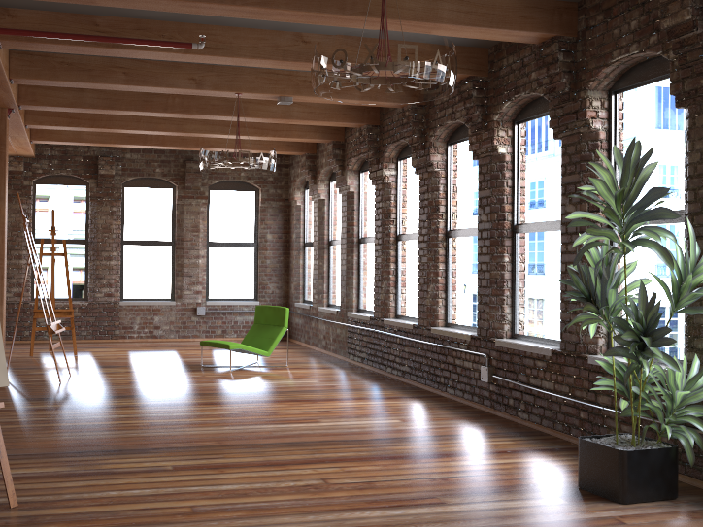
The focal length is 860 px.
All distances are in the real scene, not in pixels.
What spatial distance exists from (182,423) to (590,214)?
3850mm

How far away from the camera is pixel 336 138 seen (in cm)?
1222

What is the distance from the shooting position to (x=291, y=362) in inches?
467

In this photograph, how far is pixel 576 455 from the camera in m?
6.28

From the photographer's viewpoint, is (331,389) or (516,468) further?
(331,389)

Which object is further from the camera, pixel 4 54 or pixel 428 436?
pixel 4 54

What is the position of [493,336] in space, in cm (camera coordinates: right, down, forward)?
(132, 67, 808)

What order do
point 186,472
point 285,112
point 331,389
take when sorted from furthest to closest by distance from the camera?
point 285,112
point 331,389
point 186,472

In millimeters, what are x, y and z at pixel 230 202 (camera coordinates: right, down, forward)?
(-2171, -1099, 15331)

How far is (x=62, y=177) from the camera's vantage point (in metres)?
14.4

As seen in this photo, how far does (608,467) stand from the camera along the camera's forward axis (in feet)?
16.7

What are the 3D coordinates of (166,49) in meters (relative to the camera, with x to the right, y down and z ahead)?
(-1.56, -1.81, 7.15)

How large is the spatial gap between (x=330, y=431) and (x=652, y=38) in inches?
149

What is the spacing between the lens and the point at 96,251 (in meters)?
14.4

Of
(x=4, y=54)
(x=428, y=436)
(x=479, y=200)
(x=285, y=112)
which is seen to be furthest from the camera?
(x=285, y=112)

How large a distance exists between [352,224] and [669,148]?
21.5 ft

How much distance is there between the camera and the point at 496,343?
796 cm

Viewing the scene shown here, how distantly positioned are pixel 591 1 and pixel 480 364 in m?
3.46

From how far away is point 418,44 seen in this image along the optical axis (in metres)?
4.41

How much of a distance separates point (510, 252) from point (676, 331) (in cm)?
228

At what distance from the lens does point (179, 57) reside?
289 inches

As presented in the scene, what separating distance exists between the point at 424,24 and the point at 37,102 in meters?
5.23

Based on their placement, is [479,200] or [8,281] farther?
[8,281]
